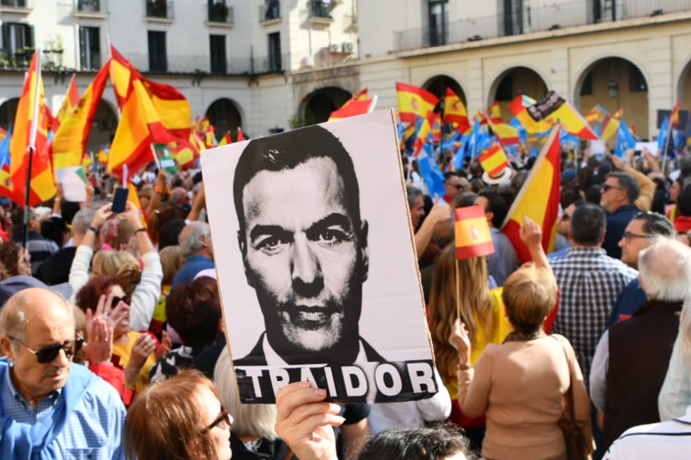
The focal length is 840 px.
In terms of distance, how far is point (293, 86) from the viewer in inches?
1409

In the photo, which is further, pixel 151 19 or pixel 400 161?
pixel 151 19

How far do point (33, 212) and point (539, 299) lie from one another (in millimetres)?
6269

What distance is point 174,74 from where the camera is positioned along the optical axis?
3492 cm

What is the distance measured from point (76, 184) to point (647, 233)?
6791mm

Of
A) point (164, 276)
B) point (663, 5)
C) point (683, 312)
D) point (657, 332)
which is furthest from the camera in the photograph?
point (663, 5)

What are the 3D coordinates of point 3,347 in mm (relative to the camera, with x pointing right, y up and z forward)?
(-1092, -374, 2618)

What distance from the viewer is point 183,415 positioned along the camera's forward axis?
221 centimetres

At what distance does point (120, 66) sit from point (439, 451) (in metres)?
7.34

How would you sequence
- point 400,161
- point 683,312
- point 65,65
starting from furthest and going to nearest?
point 65,65 → point 683,312 → point 400,161

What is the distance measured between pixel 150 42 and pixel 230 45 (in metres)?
4.09

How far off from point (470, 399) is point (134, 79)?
6.00 m

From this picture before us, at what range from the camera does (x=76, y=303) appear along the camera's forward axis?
13.7 feet

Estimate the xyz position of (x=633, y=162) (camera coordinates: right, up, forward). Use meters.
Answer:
(5.04, 1.20, 14.98)

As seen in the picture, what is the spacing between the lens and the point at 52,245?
6780 millimetres

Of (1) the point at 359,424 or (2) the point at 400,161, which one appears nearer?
(2) the point at 400,161

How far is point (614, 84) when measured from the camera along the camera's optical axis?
26120mm

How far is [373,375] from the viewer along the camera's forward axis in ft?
5.79

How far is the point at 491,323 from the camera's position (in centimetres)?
414

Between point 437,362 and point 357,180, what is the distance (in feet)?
8.21

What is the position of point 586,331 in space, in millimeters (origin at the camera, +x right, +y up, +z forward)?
(1341, -564, 4762)

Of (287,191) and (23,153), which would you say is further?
(23,153)

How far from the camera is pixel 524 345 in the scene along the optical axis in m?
3.58
